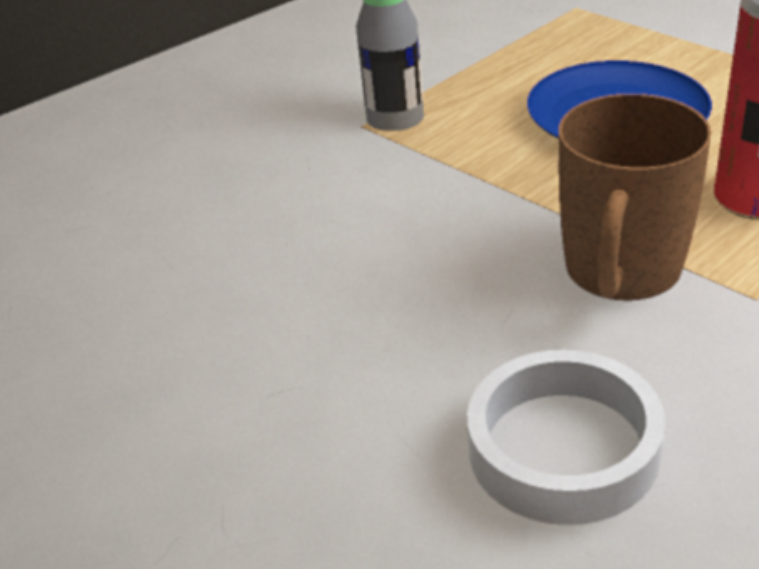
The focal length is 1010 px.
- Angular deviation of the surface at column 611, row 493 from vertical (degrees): 1
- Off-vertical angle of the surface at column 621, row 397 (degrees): 0
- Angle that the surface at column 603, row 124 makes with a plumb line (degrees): 1
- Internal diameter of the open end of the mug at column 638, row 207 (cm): 8
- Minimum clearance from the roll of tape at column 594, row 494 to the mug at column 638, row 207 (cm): 4
